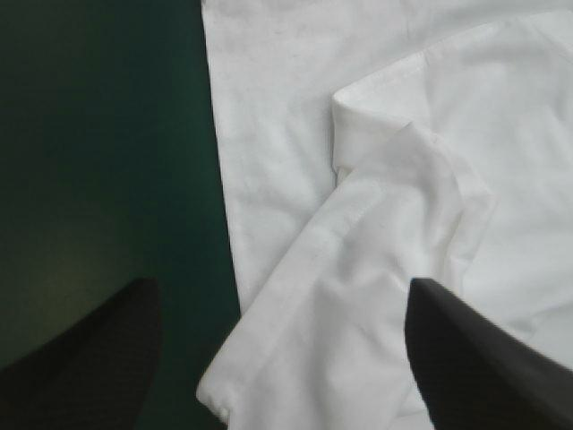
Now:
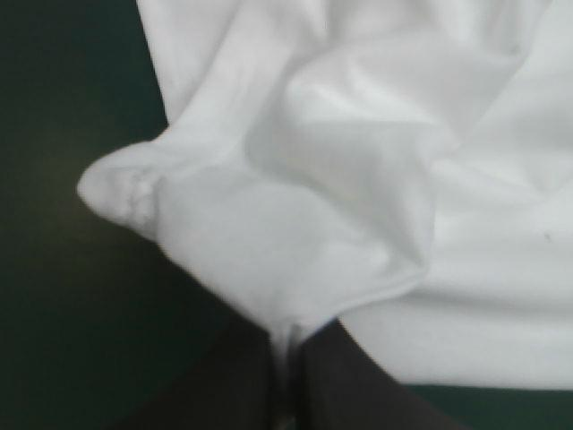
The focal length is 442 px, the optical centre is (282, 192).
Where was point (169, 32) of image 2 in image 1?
[246, 245]
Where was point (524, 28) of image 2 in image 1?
[470, 254]
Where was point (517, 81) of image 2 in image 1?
[469, 286]
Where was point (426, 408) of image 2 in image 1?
on the gripper
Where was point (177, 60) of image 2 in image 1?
[249, 262]
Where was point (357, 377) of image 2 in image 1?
on the gripper
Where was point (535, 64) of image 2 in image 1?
[480, 275]
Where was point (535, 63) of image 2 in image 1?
[480, 275]
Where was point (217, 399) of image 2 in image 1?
on the gripper
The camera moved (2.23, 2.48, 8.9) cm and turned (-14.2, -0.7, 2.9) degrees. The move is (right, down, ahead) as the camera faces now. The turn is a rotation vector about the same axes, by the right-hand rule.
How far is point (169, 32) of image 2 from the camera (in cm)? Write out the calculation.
In image 1: (246, 245)
Lens distortion: small
Corrected for the turn = (246, 245) rotated by (14.2, 0.7, -2.9) degrees = (251, 137)
Shift in y = 137 - 32 = 105 px
Pixels from centre = 137 - 192 = -55 px
Depth = (focal length * move down - pixels from centre * move ahead) / shift = (442 * 2.48 - (-55) * 8.9) / 105 = (1096.16 - (-489.5)) / 105 = 1585.66 / 105 = 15.1 cm
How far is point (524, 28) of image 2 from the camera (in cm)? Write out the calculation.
In image 1: (470, 254)
Lens distortion: small
Corrected for the turn = (470, 254) rotated by (14.2, 0.7, -2.9) degrees = (476, 134)
Shift in y = 134 - 28 = 106 px
Pixels from centre = 134 - 192 = -58 px
Depth = (focal length * move down - pixels from centre * move ahead) / shift = (442 * 2.48 - (-58) * 8.9) / 106 = (1096.16 - (-516.2)) / 106 = 1612.36 / 106 = 15.2 cm
